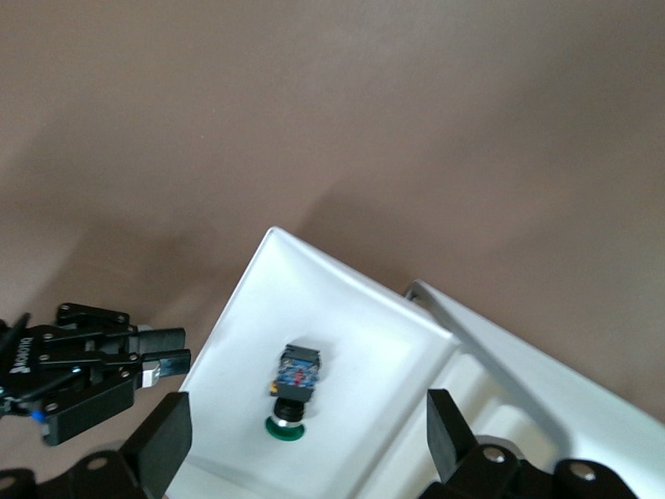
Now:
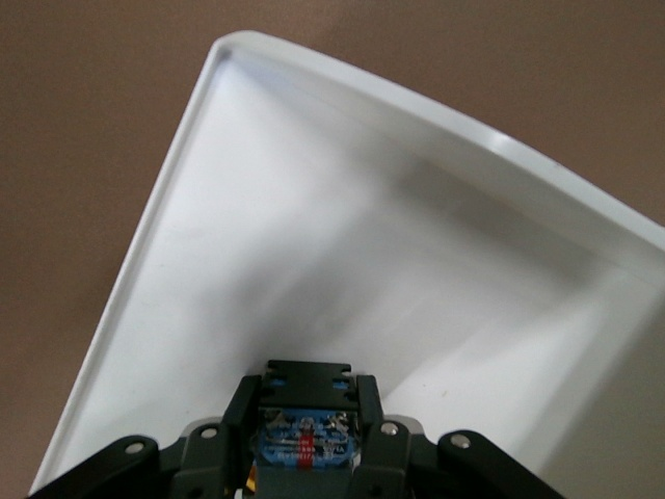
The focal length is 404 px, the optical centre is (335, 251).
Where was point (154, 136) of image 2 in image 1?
[236, 238]
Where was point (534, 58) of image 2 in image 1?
[424, 209]
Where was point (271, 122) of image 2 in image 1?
[287, 253]
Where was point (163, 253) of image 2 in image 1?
[243, 297]
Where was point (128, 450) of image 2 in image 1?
on the gripper
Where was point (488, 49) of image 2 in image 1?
[400, 205]
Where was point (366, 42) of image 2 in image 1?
[339, 200]
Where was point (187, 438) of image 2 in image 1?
on the gripper
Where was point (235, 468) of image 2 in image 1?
on the gripper
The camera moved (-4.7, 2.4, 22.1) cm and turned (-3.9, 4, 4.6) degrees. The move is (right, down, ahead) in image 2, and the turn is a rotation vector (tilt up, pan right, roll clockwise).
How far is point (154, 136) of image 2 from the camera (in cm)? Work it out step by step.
Match in image 1: (236, 238)
Lens distortion: small
Corrected for the turn = (236, 238) rotated by (3.9, -4, -4.6) degrees = (203, 219)
Disparity in y = 219 - 136 = 83 px
Pixels from centre = 219 - 251 = -32 px
Depth = (focal length × move down - pixels from centre × move ahead) / disparity = (404 × 2.4 - (-32) × 22.1) / 83 = (969.6 - (-707.2)) / 83 = 1676.8 / 83 = 20.2 cm
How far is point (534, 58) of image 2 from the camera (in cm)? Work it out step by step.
Match in image 1: (424, 209)
Lens distortion: small
Corrected for the turn = (424, 209) rotated by (3.9, -4, -4.6) degrees = (391, 176)
Disparity in x = 391 - 534 = -143 px
Pixels from centre = 391 - 335 = 56 px
Depth = (focal length × move right - pixels from centre × move ahead) / disparity = (404 × (-4.7) - 56 × 22.1) / (-143) = (-1898.8 - 1237.6) / (-143) = -3136.4 / (-143) = 21.9 cm
